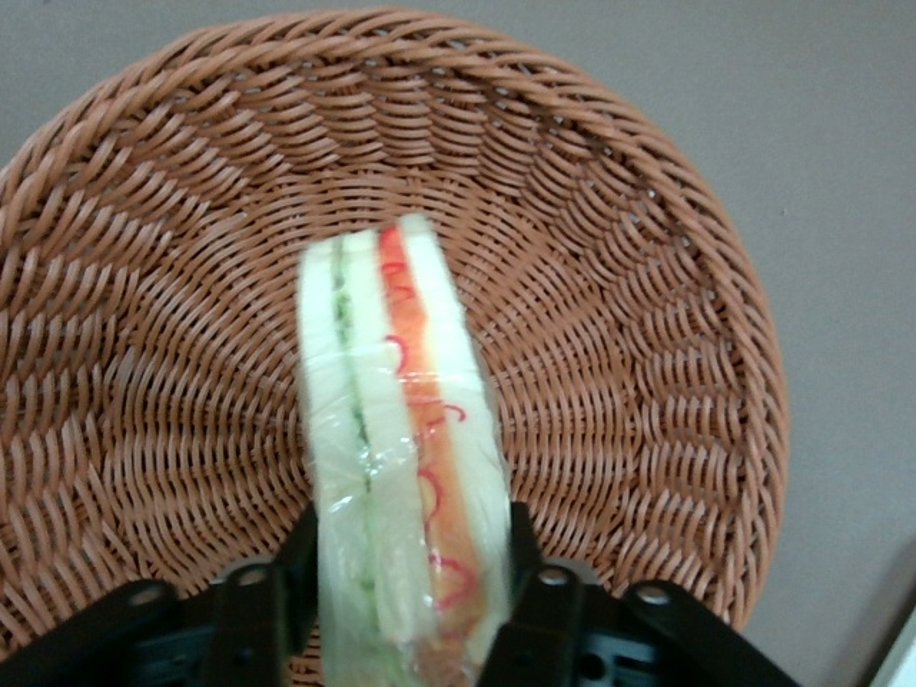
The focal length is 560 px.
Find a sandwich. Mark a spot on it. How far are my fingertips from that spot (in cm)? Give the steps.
Where the fingertips would meet: pixel (420, 528), depth ~ 16.3 cm
Sandwich: pixel (407, 471), depth ~ 13.9 cm
Ahead = object depth - fingertip depth = 13.9 - 16.3 = -2.4 cm
Right of the fingertips ~ -0.2 cm
Down from the fingertips ~ -2.2 cm
Distance = sqrt(ahead**2 + right**2 + down**2) = sqrt((-2.4)**2 + (-0.2)**2 + (-2.2)**2) = 3.3 cm
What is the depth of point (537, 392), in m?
0.231
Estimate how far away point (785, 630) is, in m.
0.263
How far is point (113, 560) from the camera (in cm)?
21.7
